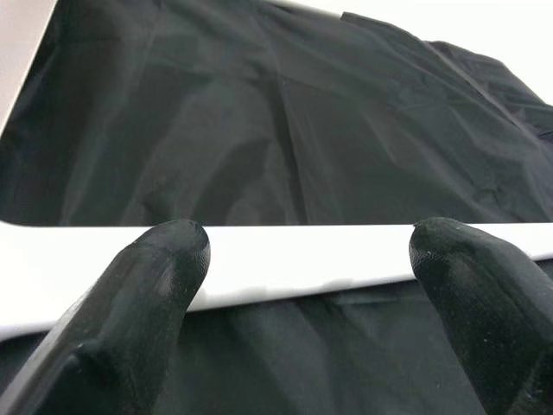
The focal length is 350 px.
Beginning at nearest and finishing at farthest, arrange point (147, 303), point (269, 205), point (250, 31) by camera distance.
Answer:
point (147, 303) → point (269, 205) → point (250, 31)

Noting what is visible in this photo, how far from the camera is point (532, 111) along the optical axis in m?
0.467

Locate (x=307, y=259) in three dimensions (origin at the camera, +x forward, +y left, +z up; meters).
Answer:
(0.159, -0.012, -0.024)

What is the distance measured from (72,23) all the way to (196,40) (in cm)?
10.7

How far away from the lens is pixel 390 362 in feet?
0.506

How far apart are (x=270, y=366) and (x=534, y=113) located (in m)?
0.506

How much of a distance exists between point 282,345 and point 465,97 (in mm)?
413

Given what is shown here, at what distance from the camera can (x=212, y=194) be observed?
0.203 metres

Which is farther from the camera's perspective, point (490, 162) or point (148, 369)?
point (490, 162)

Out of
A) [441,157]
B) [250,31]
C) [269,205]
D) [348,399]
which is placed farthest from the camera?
[250,31]

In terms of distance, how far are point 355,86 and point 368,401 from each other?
0.311m

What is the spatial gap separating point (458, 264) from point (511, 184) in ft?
0.954

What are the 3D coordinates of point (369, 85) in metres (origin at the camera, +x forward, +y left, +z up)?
(0.383, -0.097, 0.133)

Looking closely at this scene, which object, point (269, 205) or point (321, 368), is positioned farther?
point (269, 205)

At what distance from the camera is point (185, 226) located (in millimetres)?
92

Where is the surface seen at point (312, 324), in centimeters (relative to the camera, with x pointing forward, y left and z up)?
(15.6, -1.4, -5.2)

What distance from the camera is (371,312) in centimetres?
16.8

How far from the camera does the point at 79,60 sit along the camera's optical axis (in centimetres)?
26.1

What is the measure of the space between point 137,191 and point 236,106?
122 mm

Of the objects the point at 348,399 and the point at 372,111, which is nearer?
the point at 348,399

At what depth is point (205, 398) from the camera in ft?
0.416

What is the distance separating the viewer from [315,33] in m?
0.459

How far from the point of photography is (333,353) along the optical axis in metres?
0.151
